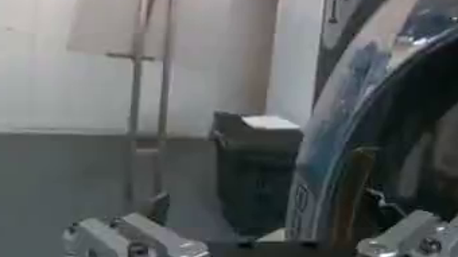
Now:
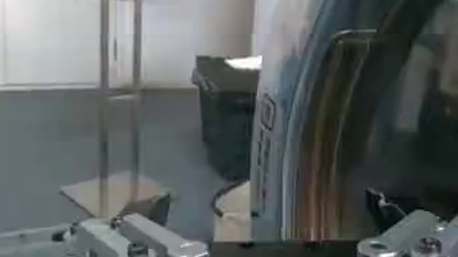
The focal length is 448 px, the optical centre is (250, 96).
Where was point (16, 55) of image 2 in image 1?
[43, 101]
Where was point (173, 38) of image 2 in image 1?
[191, 90]
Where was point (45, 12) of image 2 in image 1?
[73, 62]
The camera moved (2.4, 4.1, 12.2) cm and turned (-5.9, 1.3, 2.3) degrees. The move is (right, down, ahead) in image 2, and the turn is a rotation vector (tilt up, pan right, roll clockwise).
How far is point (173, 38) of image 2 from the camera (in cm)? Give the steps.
In image 1: (191, 90)
Lens distortion: small
Corrected for the turn = (191, 90) rotated by (5.9, -1.3, -2.3) degrees = (179, 46)
Parallax in y = 46 - 38 = 8 px, too small to triangulate
Estimated depth ≈ 292.8 cm
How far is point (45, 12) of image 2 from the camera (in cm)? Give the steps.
In image 1: (73, 62)
Lens distortion: small
Corrected for the turn = (73, 62) rotated by (5.9, -1.3, -2.3) degrees = (57, 22)
Parallax in x = 57 - 45 = 12 px
Pixels from centre = 57 - 250 = -193 px
Depth = (focal length * move right - pixels from centre * move ahead) / parallax = (448 * 2.4 - (-193) * 12.2) / 12 = (1075.2 - (-2354.6)) / 12 = 3429.8 / 12 = 285.8 cm
